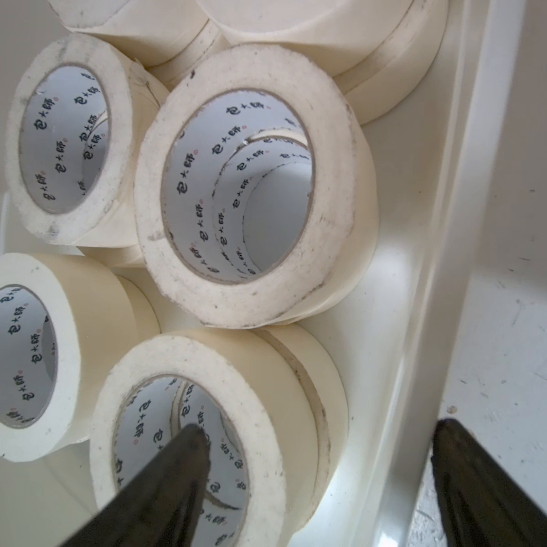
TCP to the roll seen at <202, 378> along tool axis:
2.6 centimeters.
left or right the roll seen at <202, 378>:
Left.
